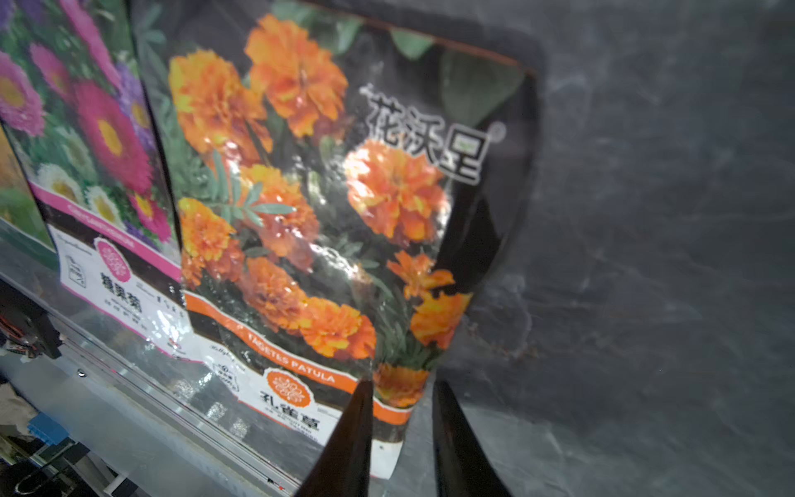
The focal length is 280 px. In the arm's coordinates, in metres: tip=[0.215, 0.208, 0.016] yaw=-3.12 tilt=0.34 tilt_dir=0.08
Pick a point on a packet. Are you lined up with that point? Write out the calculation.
Packet: pixel (349, 133)
Going straight down, the gripper lands at: (400, 400)
Gap right in the image ≈ -0.012 m
Gap up in the image ≈ 0.080 m
Image right, in the arm's axes = (cos(yaw), sin(yaw)) = (cos(-3.12), sin(-3.12)) = (-1.000, -0.022)
Image up, in the arm's axes = (-sin(yaw), cos(yaw)) = (0.022, -1.000)
Move = gap right · image right + gap up · image up = -0.012 · (-1.000, -0.022) + 0.080 · (0.022, -1.000) = (0.014, -0.080) m
New position = tip + move = (0.215, 0.208) + (0.014, -0.080) = (0.229, 0.128) m
Distance to move = √(0.014² + (-0.080)²) = 0.081 m
Lined up (within 0.02 m)? 0.081 ≥ 0.02, so no
